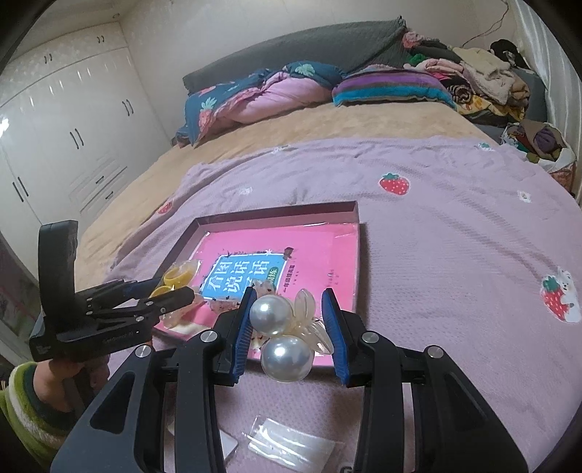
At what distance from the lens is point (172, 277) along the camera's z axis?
218 millimetres

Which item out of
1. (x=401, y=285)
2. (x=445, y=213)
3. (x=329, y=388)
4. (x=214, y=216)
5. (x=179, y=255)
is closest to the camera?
(x=329, y=388)

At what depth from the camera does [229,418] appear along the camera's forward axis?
6.61 inches

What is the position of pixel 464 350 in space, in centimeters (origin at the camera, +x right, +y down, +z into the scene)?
(17.0, 10.9, 14.6)

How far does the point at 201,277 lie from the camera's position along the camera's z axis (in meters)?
0.334

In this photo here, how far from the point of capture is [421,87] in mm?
740

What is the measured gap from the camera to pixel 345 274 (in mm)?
265

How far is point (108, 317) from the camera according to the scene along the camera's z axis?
13.2 cm

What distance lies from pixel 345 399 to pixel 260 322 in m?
0.134

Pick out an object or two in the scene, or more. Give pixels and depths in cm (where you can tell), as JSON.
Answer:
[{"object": "pearl earrings", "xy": [280, 331], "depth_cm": 10.5}, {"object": "tray", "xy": [355, 251]}]

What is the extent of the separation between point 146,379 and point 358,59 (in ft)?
6.757

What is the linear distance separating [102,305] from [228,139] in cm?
108.5

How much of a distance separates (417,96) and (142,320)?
121.3 centimetres

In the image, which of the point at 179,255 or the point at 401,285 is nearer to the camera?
the point at 401,285

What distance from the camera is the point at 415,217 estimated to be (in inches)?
11.53

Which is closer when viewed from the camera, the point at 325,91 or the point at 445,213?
the point at 445,213

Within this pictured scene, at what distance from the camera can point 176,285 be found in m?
0.212

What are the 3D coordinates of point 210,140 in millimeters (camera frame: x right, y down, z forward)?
(-480, -601, 1217)
